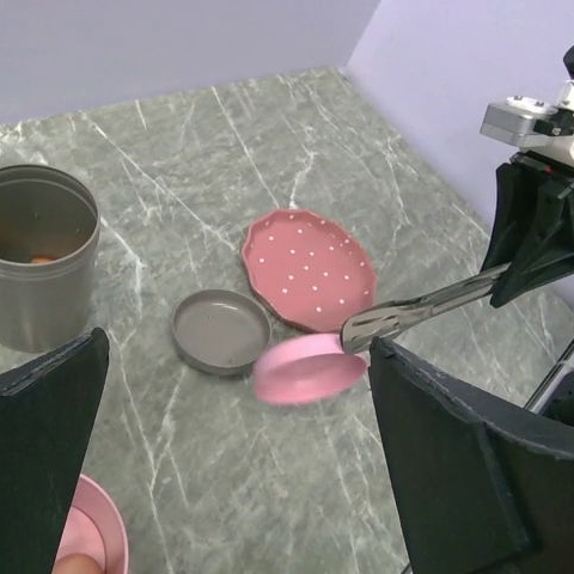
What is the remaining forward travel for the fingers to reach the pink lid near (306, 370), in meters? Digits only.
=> 0.149
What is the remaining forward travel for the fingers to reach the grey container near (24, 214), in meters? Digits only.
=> 0.247
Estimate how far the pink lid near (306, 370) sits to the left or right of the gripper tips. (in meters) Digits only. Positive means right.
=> 0.054
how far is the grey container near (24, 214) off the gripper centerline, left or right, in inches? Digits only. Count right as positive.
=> -8.4
